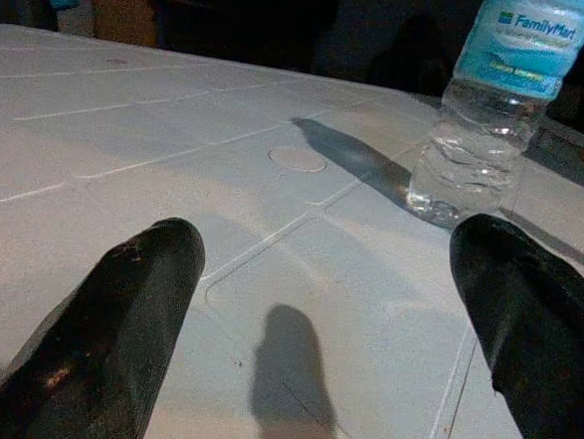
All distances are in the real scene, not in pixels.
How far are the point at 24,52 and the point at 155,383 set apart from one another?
20.10 inches

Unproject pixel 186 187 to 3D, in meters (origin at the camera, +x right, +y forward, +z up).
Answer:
(-0.067, 0.262, 0.020)

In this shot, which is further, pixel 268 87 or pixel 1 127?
pixel 268 87

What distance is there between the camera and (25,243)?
0.19m

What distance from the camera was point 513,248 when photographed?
0.08m

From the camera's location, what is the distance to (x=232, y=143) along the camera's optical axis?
344mm

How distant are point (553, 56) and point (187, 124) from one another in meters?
0.28

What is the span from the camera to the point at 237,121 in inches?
15.63

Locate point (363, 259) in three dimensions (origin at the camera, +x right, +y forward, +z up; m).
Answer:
(0.041, 0.231, -0.022)

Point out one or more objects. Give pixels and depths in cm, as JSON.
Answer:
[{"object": "bottle", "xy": [498, 100], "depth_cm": 23.3}]

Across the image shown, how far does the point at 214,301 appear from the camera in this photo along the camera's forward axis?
0.18 metres

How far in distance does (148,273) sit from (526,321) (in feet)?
0.23

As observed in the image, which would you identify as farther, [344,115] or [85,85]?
[344,115]

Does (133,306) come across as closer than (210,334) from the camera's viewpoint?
Yes

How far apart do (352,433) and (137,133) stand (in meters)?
0.27

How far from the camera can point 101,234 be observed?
0.20 m

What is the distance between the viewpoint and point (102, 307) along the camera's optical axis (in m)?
0.07

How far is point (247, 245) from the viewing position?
0.22 m
